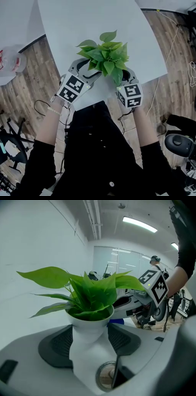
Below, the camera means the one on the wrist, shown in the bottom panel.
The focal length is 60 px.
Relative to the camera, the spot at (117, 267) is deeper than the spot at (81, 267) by fifty-one centimetres.
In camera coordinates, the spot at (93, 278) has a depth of two hundred twenty centimetres.
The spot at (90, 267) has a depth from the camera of two hundred eighteen centimetres.
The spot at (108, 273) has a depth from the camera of two hundred thirty centimetres.
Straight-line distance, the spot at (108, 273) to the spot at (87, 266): ninety-two centimetres.
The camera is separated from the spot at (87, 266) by two hundred sixteen centimetres.
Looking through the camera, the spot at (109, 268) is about two hundred twenty-three centimetres away.
